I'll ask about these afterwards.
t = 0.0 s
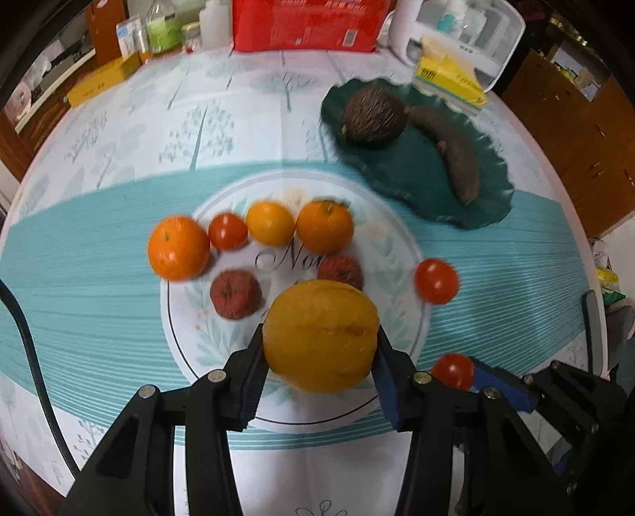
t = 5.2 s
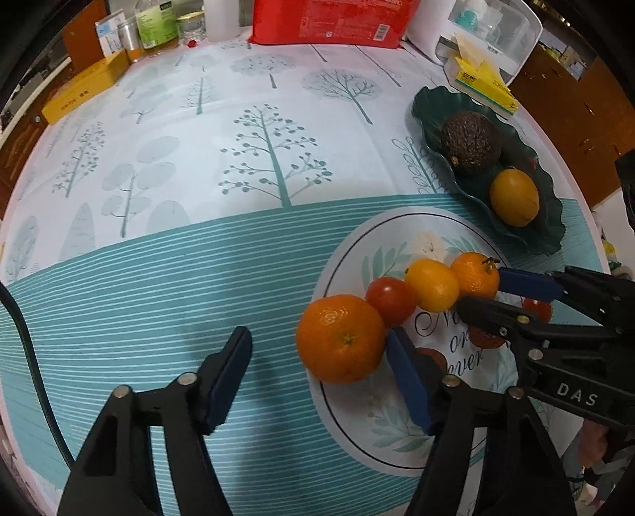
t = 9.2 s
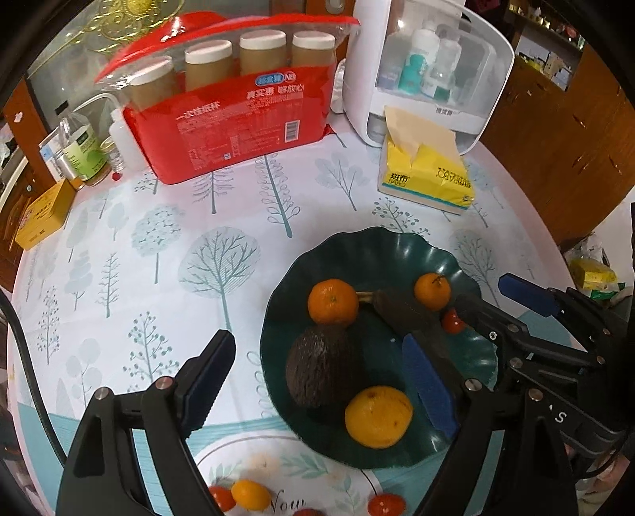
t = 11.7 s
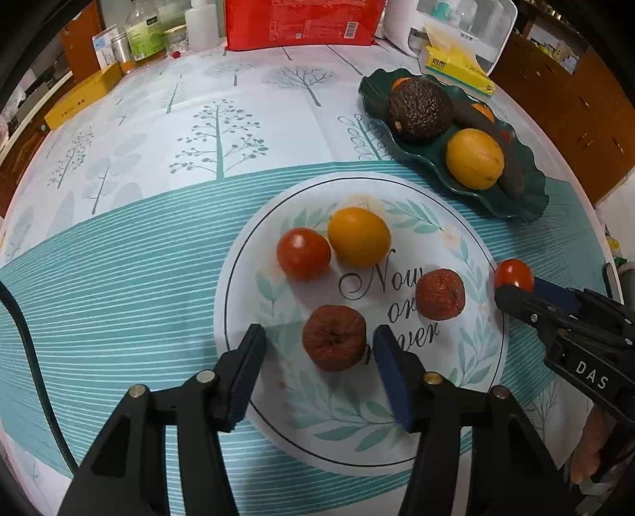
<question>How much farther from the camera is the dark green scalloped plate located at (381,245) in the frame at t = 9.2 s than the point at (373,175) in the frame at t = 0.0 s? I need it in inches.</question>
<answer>2.9</answer>
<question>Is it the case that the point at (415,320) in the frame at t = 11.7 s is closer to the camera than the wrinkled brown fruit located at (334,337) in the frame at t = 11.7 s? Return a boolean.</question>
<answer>False</answer>
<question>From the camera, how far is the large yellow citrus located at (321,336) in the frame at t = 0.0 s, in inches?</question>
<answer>3.3</answer>
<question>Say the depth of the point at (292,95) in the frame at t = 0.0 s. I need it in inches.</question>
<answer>9.9</answer>
